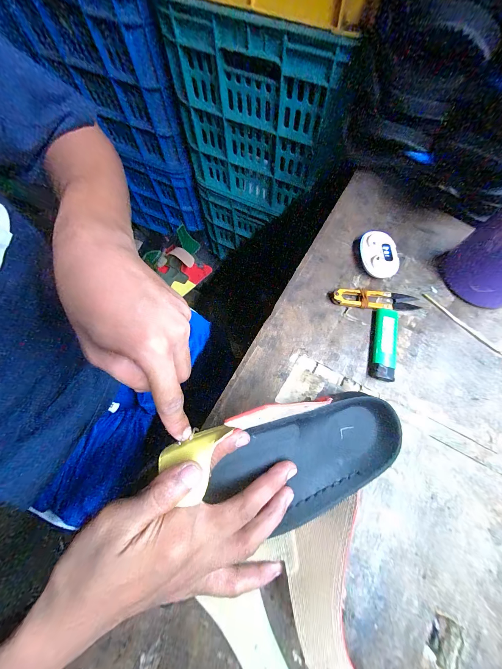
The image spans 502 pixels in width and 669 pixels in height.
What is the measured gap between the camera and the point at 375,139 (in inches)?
14.69

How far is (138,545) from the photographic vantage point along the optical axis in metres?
0.15

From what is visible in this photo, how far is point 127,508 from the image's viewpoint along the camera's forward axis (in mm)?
156

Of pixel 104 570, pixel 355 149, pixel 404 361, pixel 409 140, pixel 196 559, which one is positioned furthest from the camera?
pixel 355 149

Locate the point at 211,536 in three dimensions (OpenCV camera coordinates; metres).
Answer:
(-0.028, 0.141, 0.174)

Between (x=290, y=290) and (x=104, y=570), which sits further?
(x=290, y=290)

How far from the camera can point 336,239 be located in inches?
12.74

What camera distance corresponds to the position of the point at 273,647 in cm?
19.2

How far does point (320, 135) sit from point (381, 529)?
53.5 centimetres

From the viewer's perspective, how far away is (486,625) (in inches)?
7.88

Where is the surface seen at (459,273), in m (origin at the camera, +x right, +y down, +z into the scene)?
(0.237, -0.069, 0.283)

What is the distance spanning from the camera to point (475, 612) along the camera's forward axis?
20.3 centimetres

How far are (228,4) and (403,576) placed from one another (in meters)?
0.67

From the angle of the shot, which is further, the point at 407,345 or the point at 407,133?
the point at 407,133

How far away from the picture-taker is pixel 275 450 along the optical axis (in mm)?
211

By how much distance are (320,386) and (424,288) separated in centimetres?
17.8

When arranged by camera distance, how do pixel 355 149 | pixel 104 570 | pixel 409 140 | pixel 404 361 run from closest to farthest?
1. pixel 104 570
2. pixel 404 361
3. pixel 409 140
4. pixel 355 149

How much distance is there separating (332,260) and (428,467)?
24.4 centimetres

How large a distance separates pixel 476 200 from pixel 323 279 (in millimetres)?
209

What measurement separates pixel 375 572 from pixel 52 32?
927 millimetres

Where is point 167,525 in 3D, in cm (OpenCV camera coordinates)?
(-5.4, 12.3, 16.0)

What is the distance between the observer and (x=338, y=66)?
0.32 metres

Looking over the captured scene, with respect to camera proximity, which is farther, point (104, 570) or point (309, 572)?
point (309, 572)
